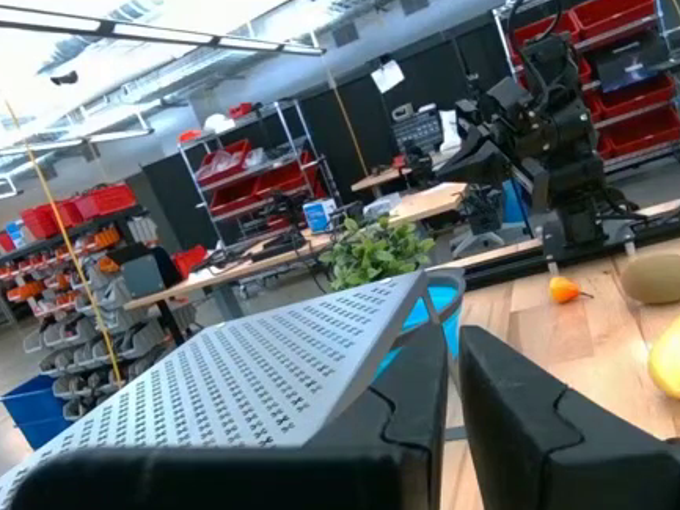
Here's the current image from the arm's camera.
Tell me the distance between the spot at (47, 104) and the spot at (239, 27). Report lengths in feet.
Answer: About 6.4ft.
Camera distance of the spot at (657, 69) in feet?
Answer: About 11.6ft.
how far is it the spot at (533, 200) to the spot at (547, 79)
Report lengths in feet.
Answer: About 0.5ft.
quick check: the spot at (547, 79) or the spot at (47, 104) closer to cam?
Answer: The spot at (547, 79).
